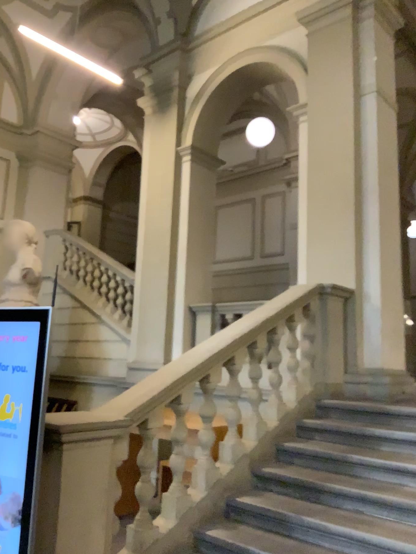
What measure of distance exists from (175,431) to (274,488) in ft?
2.77

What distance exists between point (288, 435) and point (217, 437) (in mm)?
564

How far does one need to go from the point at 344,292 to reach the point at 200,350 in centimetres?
196

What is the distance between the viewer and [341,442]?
12.1ft

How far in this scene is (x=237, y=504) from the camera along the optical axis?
129 inches

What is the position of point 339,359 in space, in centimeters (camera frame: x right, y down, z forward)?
(121, 76, 458)

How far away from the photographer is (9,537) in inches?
83.9

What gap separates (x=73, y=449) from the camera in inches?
96.5

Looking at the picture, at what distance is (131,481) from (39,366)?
1032 millimetres

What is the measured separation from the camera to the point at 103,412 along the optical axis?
101 inches

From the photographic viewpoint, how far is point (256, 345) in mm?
3930

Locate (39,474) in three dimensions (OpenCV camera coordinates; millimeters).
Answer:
(-756, 889, 2235)

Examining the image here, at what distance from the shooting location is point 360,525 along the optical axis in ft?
9.27

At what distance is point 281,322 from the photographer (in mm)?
4193

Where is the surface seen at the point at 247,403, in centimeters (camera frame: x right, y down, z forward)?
(30, 96, 379)

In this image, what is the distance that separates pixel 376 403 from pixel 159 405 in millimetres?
1927

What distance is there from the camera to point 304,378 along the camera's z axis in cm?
440

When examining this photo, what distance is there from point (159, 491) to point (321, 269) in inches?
110
